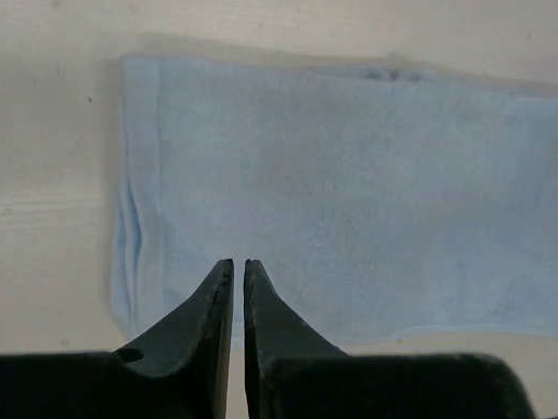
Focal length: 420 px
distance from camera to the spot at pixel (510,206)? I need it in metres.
Approx. 0.307m

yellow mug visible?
Nope

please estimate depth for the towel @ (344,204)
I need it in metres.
Approx. 0.265m

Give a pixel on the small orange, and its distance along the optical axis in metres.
There isn't a small orange in this view.

